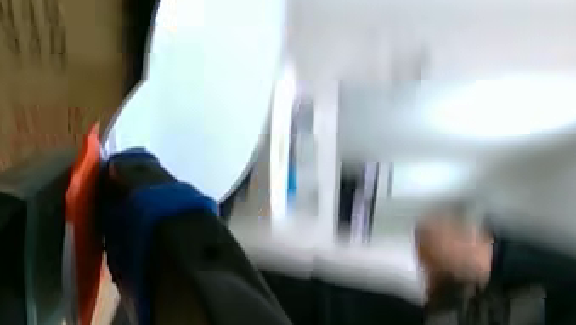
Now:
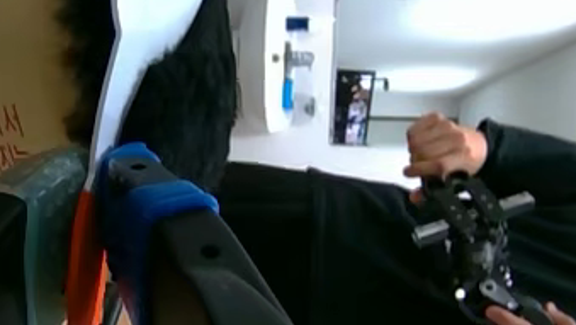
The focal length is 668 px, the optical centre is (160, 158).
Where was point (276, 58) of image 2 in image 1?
[281, 145]
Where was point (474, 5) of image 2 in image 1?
[476, 102]
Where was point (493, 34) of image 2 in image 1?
[494, 131]
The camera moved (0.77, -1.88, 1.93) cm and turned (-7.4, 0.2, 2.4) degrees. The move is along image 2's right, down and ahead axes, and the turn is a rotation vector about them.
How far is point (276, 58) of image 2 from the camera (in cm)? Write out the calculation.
Match in image 1: (281, 145)
Lens distortion: small
With the camera's turn undone = (281, 145) rotated by (7.4, -0.2, -2.4) degrees = (277, 53)
Parallax in y = 53 − 58 = -5 px, too small to triangulate
Depth by eye ≈ 226.2 cm
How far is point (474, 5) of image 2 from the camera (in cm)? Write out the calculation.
Match in image 1: (476, 102)
Lens distortion: small
With the camera's turn undone = (476, 102) rotated by (7.4, -0.2, -2.4) degrees = (475, 0)
Parallax in y = 0 − 5 = -5 px, too small to triangulate
Depth by eye ≈ 233.9 cm
